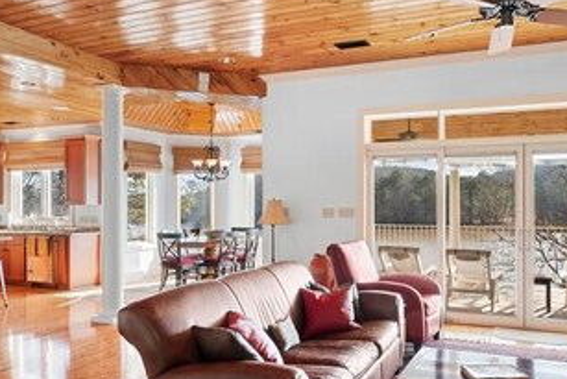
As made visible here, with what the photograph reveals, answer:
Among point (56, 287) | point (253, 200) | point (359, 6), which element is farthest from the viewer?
point (253, 200)

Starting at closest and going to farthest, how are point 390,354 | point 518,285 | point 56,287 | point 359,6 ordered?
point 390,354 < point 359,6 < point 518,285 < point 56,287

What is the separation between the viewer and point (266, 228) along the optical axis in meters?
7.57

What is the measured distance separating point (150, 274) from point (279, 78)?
4.84m

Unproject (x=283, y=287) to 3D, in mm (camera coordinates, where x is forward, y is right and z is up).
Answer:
(3795, 9, -684)

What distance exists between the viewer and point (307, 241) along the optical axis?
679 cm

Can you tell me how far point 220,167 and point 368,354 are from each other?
602cm

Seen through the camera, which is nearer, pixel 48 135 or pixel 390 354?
pixel 390 354

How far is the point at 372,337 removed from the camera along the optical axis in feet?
11.9

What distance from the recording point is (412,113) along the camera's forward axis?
20.6 feet

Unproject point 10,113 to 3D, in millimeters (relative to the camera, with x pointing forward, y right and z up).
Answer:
(8721, -4150, 1145)

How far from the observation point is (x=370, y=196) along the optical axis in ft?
21.3

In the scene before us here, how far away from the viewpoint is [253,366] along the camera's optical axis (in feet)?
8.23

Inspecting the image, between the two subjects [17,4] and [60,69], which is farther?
[60,69]

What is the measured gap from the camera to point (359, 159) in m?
6.47

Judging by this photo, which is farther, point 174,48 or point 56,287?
point 56,287

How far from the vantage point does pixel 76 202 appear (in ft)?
30.6

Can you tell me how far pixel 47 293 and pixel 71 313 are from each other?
186 centimetres

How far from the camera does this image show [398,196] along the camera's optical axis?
6406mm

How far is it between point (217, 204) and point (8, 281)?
145 inches

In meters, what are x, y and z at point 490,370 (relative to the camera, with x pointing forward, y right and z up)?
(2.89, 1.13, -0.99)

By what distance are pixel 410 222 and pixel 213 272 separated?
3.41 m

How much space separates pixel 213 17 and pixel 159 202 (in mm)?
5858
